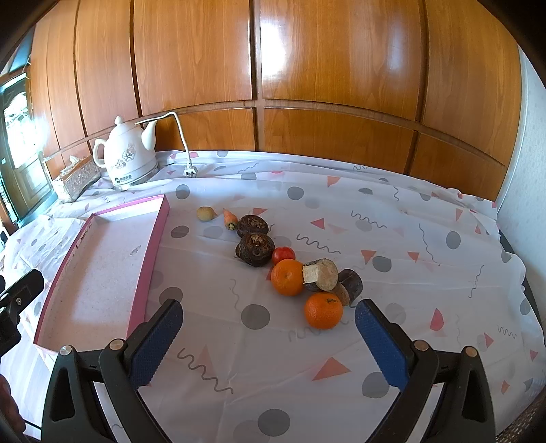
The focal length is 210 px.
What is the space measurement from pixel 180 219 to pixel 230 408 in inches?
11.78

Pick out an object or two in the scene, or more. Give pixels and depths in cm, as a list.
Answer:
- shallow pink-edged tray (155, 234): 28.2 cm
- small tomato (284, 254): 25.5 cm
- small yellow-green fruit (205, 213): 33.2 cm
- small carrot (229, 218): 31.8 cm

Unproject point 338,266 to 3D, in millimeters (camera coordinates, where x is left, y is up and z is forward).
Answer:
(-93, -38, 270)

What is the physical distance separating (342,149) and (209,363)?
499 mm

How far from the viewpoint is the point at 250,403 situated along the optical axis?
0.142 metres

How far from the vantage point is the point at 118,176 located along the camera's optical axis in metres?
0.439

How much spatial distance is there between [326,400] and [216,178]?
41.1cm

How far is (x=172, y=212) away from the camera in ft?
1.176

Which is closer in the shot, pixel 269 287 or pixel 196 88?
pixel 269 287

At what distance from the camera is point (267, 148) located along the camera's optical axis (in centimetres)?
50.2

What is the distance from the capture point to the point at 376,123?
1.269 feet

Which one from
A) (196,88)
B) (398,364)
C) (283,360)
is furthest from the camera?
(196,88)

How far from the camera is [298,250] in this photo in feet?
0.964

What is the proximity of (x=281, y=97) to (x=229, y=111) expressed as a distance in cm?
13.7

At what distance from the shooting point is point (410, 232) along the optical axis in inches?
12.14

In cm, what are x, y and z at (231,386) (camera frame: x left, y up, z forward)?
(3.4, -13.6, 15.4)

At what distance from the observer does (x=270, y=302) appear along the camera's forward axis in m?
0.229

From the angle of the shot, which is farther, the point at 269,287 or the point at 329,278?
the point at 269,287
